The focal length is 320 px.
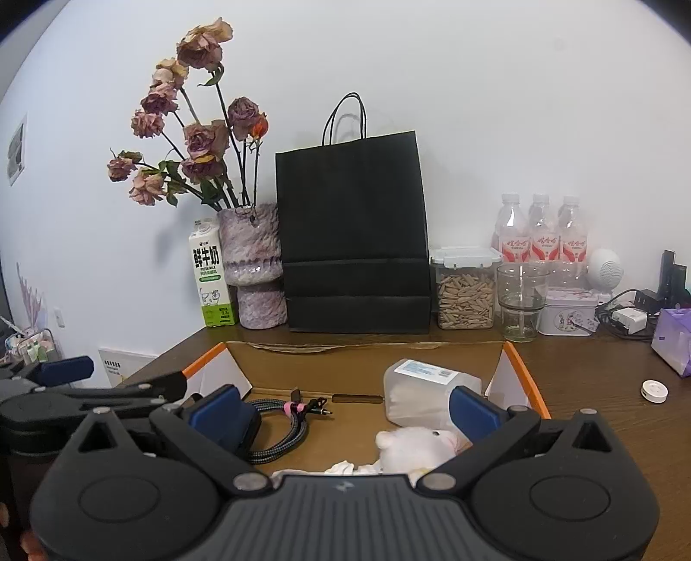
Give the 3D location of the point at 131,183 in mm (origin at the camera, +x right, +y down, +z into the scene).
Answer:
(-640, -381, 740)

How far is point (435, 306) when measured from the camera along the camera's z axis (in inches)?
22.15

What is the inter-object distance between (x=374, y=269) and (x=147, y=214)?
2.252ft

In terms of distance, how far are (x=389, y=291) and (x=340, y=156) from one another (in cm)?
23.9

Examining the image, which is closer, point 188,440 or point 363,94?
point 188,440

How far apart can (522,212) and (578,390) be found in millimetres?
340

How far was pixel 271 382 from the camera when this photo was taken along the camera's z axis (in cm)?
38.5

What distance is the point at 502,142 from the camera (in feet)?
1.60

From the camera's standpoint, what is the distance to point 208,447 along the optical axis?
6.6cm

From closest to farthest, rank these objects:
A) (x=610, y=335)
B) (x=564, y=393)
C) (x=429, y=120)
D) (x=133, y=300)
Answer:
(x=564, y=393) < (x=610, y=335) < (x=429, y=120) < (x=133, y=300)

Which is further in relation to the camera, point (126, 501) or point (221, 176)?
point (221, 176)

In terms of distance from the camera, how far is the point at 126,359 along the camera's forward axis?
0.98 m

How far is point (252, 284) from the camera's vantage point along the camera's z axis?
1.929 feet

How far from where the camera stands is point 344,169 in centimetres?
48.9

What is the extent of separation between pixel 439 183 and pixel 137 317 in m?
0.97

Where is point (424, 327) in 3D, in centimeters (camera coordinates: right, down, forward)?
(13.0, 2.7, 52.4)

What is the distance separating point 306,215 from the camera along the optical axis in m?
0.53
